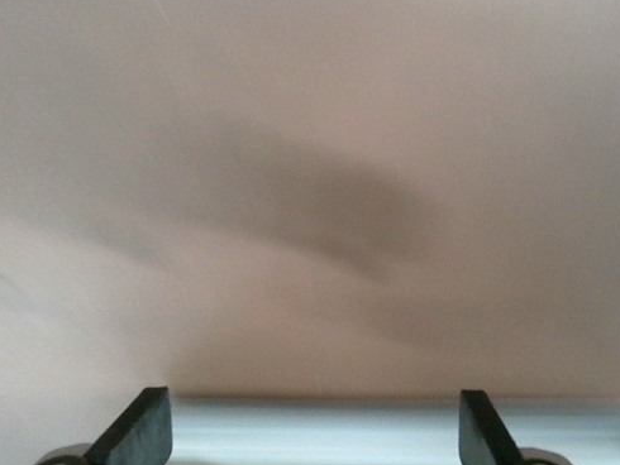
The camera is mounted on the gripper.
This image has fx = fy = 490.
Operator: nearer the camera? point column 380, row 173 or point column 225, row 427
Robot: Point column 380, row 173.
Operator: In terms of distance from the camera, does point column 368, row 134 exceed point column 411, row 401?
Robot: No.
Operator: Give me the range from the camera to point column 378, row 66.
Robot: ~169 mm.
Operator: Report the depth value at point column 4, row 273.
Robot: ~254 mm.
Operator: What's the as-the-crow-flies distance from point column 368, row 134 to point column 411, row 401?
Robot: ~159 mm.
